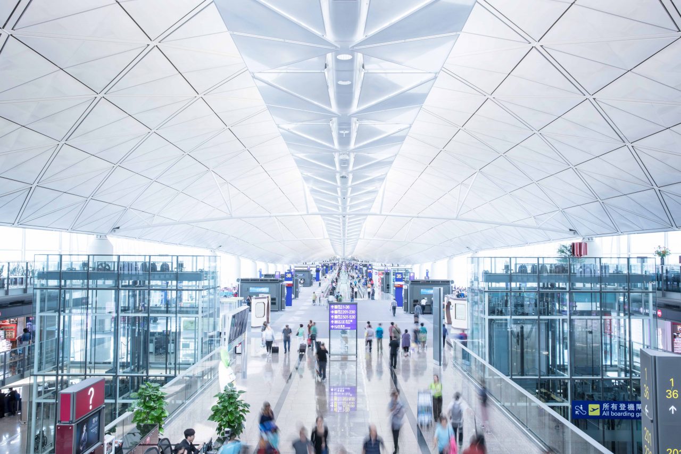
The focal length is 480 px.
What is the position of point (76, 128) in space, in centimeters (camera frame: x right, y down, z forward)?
(-1005, -377, 1811)

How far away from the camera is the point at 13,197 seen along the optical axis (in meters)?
22.3

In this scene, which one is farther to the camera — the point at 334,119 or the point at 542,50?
the point at 334,119

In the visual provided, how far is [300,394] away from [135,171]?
16.4 meters

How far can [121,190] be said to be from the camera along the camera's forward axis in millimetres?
27688

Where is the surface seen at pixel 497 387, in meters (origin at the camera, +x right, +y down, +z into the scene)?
(4.56, 4.65, 13.79)

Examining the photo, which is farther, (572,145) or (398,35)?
(572,145)

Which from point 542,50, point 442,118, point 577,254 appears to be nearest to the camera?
point 542,50

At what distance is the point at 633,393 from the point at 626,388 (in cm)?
26

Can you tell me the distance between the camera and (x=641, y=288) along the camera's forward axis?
18547 mm

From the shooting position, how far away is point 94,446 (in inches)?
347

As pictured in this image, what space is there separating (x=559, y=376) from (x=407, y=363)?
5948mm

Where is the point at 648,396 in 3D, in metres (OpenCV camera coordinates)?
(4.06, 2.23, 6.25)

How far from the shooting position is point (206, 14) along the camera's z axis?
1289 centimetres

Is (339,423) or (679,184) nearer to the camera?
(339,423)

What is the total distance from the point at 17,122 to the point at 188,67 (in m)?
6.11

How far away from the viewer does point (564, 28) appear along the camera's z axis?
12.8 metres

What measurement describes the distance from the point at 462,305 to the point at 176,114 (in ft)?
68.5

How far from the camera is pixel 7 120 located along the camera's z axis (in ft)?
51.5

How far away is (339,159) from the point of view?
87.6ft

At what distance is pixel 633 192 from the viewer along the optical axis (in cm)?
2380

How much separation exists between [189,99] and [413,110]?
30.7ft

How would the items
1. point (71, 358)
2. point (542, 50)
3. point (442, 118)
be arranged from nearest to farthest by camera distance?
point (542, 50), point (71, 358), point (442, 118)
